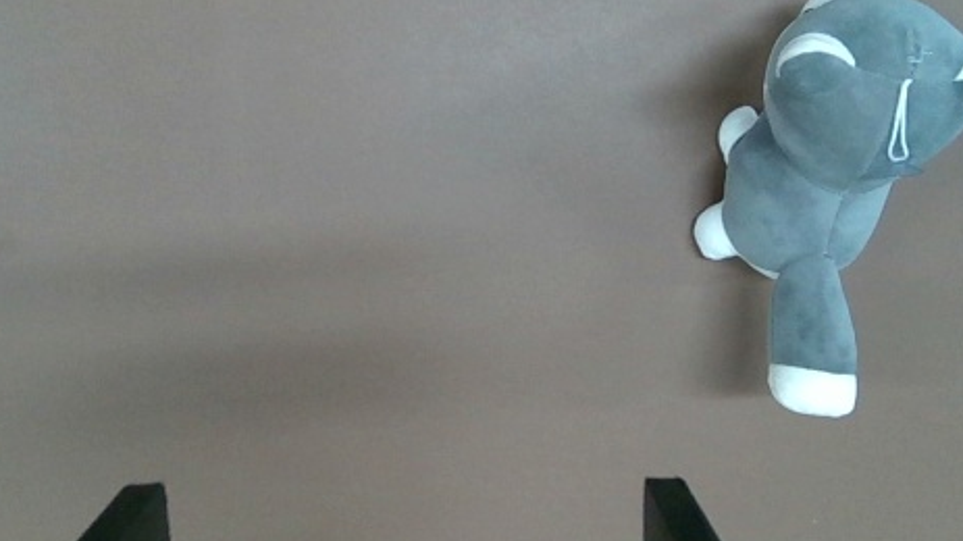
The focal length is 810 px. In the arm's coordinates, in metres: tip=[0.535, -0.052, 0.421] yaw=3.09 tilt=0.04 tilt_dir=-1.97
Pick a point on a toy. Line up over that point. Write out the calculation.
Toy: pixel (874, 82)
Going straight down, the gripper lands at: (432, 236)
Offset right in the image ~ 0.246 m
Offset up in the image ~ 0.100 m
Image right, in the arm's axes = (cos(yaw), sin(yaw)) = (cos(3.09), sin(3.09)) = (-0.999, 0.052)
Image up, in the arm's axes = (-sin(yaw), cos(yaw)) = (-0.052, -0.999)
Move = offset right * image right + offset up * image up = 0.246 * (-0.999, 0.052) + 0.100 * (-0.052, -0.999) = (-0.251, -0.087) m
Target = tip + move = (0.535, -0.052) + (-0.251, -0.087) = (0.284, -0.139) m
Length of the move = sqrt((-0.251)**2 + (-0.087)**2) = 0.266 m
Lined up to begin with (within 0.02 m)? 0.266 >= 0.02, so no
